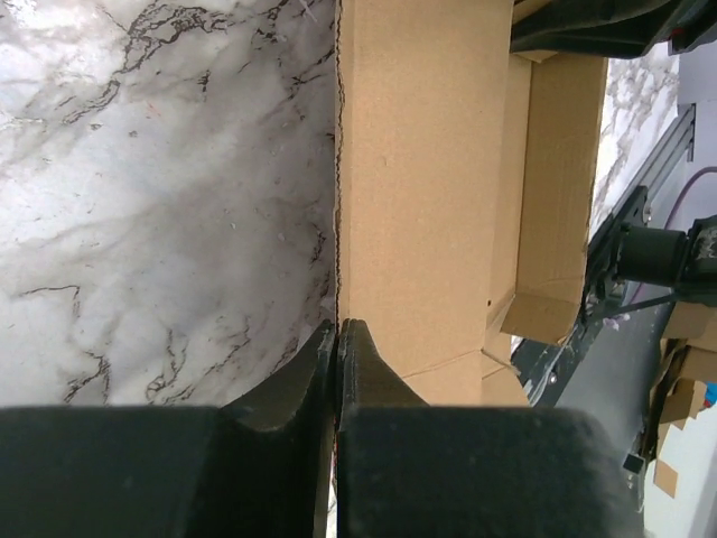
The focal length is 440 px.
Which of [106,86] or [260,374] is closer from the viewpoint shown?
[106,86]

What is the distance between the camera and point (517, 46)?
0.789ft

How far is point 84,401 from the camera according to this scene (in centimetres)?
14.9

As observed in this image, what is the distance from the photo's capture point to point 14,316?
13.1 cm

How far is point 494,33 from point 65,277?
20.5 centimetres

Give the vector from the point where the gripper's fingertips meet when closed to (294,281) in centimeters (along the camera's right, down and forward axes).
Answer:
(-2.4, -1.5, 5.2)

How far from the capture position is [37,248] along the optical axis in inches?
5.19

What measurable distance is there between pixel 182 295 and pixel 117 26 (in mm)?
91

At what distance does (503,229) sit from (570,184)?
0.165 ft

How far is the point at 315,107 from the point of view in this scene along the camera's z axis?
0.192 meters

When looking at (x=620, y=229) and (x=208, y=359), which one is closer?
(x=208, y=359)

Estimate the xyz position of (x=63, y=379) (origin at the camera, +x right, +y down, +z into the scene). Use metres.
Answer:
(-0.099, 0.034, 0.143)

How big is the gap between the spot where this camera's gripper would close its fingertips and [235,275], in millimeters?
58

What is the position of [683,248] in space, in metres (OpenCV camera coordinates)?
(0.330, -0.027, 0.446)

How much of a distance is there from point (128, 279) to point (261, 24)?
108 mm

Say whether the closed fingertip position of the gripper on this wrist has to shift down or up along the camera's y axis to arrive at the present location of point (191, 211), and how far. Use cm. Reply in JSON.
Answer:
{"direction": "up", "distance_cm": 4.2}

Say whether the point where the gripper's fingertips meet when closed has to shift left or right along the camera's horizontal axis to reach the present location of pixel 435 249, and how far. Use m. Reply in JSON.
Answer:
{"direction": "right", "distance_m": 0.042}

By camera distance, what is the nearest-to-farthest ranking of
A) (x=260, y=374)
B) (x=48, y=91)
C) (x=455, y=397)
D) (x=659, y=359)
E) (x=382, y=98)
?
(x=48, y=91) → (x=382, y=98) → (x=260, y=374) → (x=455, y=397) → (x=659, y=359)

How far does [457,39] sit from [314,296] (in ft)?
0.435

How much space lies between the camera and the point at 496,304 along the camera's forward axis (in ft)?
1.022

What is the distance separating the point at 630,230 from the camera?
490 millimetres

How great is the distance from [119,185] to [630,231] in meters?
0.513

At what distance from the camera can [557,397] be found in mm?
467

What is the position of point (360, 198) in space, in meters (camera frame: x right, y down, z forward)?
(-0.001, -0.030, 0.176)

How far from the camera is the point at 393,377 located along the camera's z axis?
0.307ft

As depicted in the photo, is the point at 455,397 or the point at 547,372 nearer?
the point at 455,397

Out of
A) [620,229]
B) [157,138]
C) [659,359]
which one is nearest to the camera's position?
[157,138]
